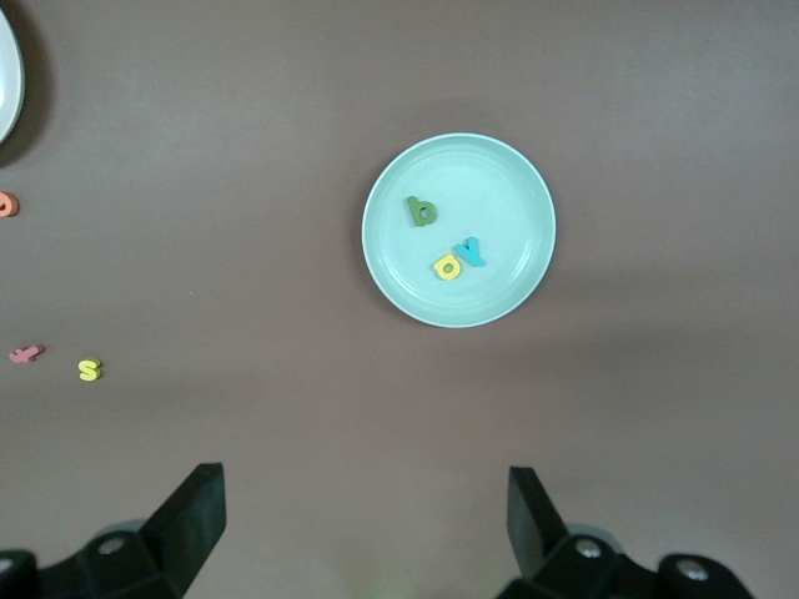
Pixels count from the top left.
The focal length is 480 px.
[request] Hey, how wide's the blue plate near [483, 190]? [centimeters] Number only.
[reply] 19.7
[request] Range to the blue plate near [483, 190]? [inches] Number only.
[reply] 19.8
